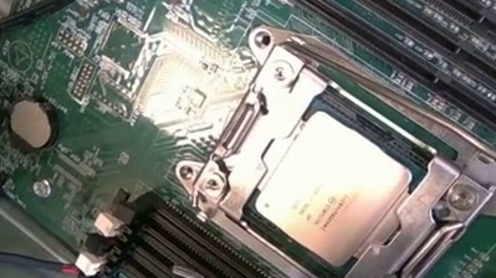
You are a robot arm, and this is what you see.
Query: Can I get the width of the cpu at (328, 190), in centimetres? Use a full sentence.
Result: To grasp the cpu at (328, 190), the gripper must open about 3.7 cm.
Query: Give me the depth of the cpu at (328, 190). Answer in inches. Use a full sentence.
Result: The range from the camera to the cpu at (328, 190) is 6.4 in.
